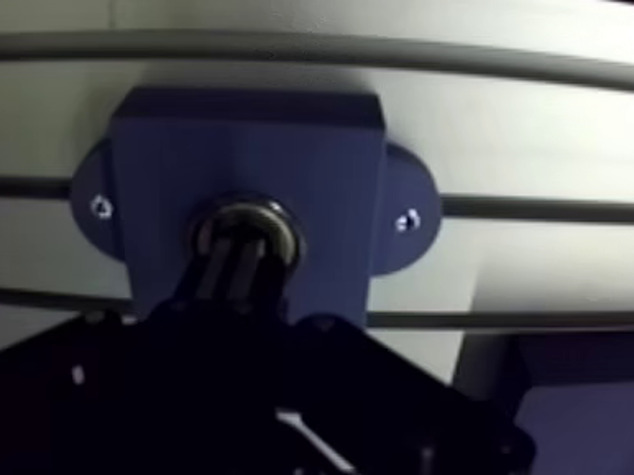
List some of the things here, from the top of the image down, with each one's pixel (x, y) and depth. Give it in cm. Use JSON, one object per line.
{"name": "blue mounting block", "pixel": [362, 206], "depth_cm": 17.7}
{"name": "metal screw", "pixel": [101, 206], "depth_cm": 19.0}
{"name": "metal screw", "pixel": [409, 221], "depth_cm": 19.6}
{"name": "round metal bushing", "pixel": [284, 240], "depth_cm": 17.5}

